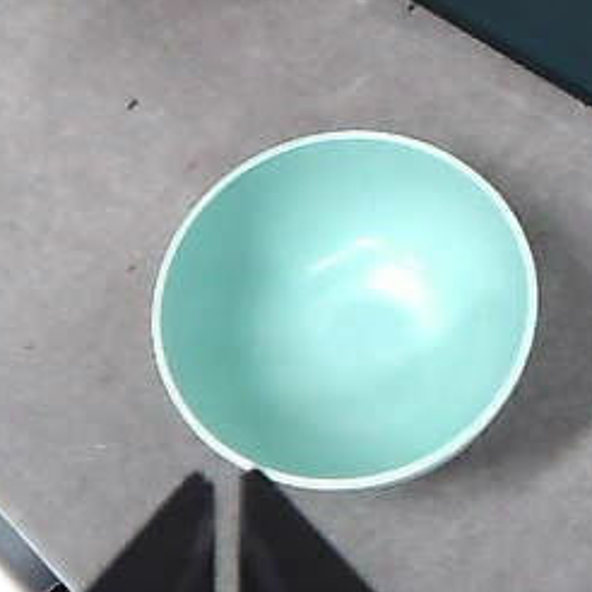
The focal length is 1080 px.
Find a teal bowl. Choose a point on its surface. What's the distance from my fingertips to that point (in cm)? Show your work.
Where the fingertips would meet: at (230, 507), depth ≈ 12.3 cm
Teal bowl: at (350, 292), depth ≈ 39.1 cm
Forward = object depth − fingertip depth = 39.1 − 12.3 = 26.8 cm
Right of the fingertips ≈ 4.5 cm
Down from the fingertips ≈ -1.3 cm
Distance = √(forward² + right² + down²) = √(26.8² + 4.5² + (-1.3)²) = 27.2 cm
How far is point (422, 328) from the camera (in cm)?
38.0
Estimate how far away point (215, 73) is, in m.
0.457
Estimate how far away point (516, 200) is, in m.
0.398
